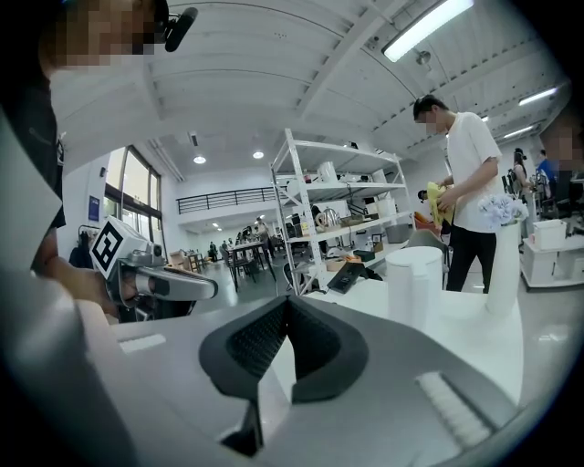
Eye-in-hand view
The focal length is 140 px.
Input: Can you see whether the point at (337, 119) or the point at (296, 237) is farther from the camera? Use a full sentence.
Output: Of the point at (337, 119) and the point at (296, 237), the one farther from the camera is the point at (337, 119).
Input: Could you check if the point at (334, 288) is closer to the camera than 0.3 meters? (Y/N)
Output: N.
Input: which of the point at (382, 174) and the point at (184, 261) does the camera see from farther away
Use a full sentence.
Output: Comparing how far the point at (382, 174) and the point at (184, 261) are from the camera, the farther is the point at (184, 261).
